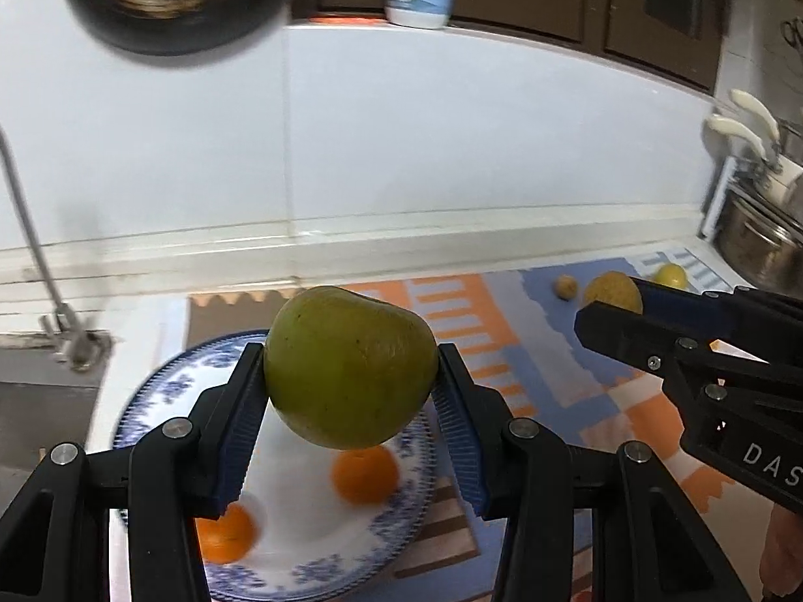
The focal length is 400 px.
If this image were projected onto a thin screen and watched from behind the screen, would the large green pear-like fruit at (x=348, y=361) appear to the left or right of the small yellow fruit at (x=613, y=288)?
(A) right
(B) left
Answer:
A
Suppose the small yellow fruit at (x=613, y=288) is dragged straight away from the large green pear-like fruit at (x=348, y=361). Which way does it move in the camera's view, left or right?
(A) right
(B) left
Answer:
A
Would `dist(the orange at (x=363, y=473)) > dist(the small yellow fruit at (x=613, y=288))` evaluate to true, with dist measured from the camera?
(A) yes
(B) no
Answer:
A
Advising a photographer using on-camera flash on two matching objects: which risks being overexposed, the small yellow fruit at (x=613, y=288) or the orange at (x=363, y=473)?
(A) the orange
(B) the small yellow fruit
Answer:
B
